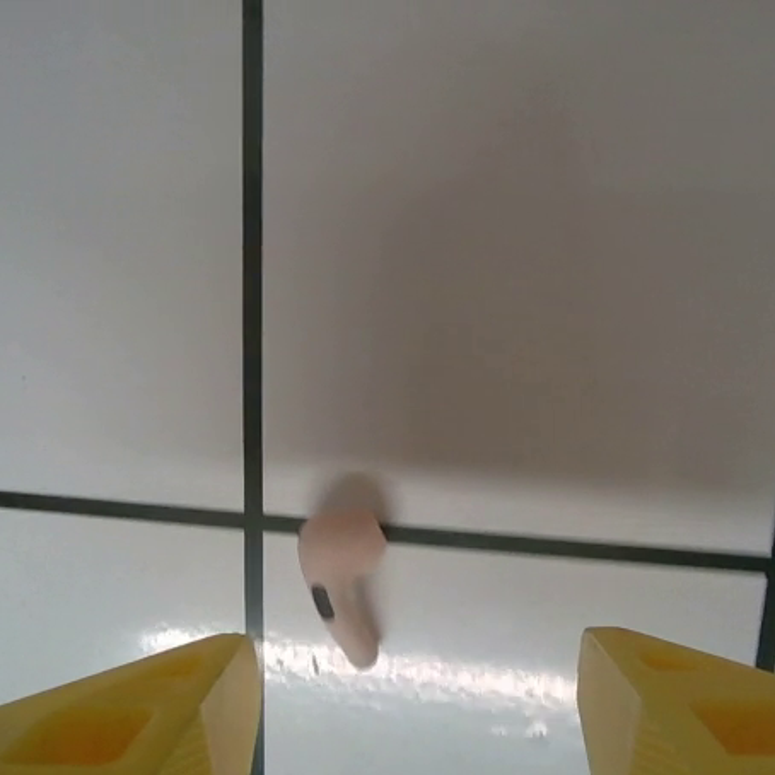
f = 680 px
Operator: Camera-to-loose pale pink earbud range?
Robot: 12cm
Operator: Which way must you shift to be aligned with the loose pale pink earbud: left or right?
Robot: Left
